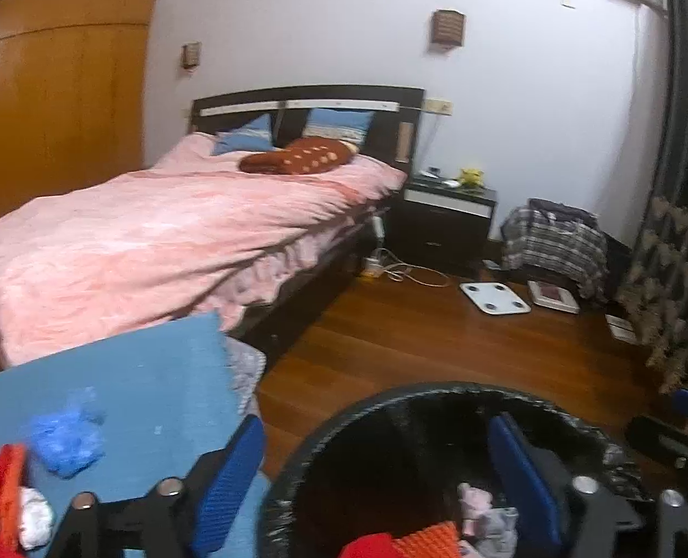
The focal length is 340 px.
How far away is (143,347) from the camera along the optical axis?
1.293ft

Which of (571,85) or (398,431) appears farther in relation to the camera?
(571,85)

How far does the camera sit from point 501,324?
1384 millimetres

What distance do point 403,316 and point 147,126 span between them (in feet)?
10.501

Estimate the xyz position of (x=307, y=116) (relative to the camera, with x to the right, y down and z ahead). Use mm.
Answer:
(-259, -1096, 2081)

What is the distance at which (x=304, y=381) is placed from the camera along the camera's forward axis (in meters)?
1.039

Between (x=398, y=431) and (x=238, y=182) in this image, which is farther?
(x=238, y=182)

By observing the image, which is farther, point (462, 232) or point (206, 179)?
point (462, 232)

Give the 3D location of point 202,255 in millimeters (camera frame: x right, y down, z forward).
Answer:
(-337, -64, 756)

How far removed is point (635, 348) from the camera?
1.224 meters

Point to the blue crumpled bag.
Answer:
[66,438]

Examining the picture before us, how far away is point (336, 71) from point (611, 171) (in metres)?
1.851

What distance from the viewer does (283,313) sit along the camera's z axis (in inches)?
42.21

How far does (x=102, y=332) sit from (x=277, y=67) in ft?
7.544

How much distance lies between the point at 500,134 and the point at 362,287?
1.240 meters

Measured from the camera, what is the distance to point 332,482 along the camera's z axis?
0.846ft

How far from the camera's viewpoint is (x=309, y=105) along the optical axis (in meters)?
2.068

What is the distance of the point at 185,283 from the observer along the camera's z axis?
0.698m
